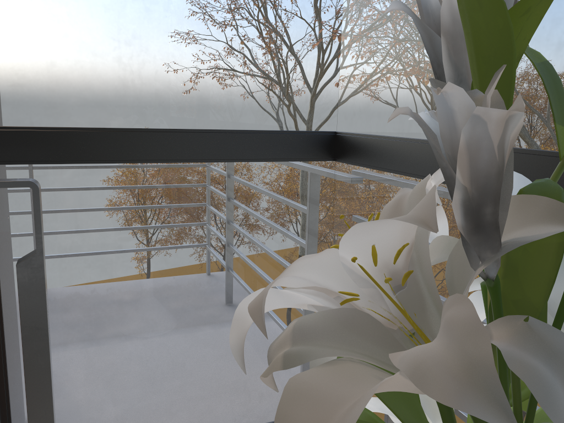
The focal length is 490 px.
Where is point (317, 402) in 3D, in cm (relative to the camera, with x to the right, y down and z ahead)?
(2, 10, 26)

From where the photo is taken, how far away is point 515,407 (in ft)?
1.09

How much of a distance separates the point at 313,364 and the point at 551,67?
0.31m

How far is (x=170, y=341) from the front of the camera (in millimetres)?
6269

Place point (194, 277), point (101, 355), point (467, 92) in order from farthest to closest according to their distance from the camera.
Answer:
1. point (194, 277)
2. point (101, 355)
3. point (467, 92)

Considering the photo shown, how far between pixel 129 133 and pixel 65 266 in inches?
94.3

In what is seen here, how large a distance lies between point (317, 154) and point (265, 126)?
267 centimetres

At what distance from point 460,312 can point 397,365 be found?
0.04 metres

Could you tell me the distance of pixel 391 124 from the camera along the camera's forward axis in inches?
146

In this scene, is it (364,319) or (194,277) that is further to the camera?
(194,277)

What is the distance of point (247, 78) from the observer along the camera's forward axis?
410cm

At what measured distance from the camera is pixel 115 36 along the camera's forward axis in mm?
3480

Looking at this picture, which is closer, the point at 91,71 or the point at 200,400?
the point at 91,71

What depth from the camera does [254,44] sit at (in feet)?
13.1

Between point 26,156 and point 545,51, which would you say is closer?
point 26,156

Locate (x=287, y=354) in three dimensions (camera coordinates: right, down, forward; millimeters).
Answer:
(4, 95, 312)

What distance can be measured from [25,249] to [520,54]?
3.49m

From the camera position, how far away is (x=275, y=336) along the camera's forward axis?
6.59 metres

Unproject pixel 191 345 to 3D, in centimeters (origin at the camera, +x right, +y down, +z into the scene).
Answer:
(-116, 177, 623)

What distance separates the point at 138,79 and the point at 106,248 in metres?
1.28

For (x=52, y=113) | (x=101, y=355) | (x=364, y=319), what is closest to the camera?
(x=364, y=319)

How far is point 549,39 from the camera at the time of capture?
285 centimetres

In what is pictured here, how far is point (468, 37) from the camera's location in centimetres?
29
